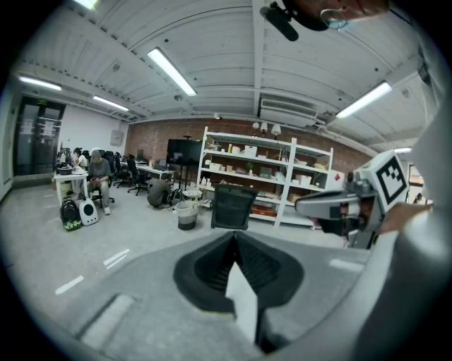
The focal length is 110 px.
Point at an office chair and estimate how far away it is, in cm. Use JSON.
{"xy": [233, 206], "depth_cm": 120.9}
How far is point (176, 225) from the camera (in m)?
1.65
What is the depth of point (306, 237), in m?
1.73
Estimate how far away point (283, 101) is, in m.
1.76
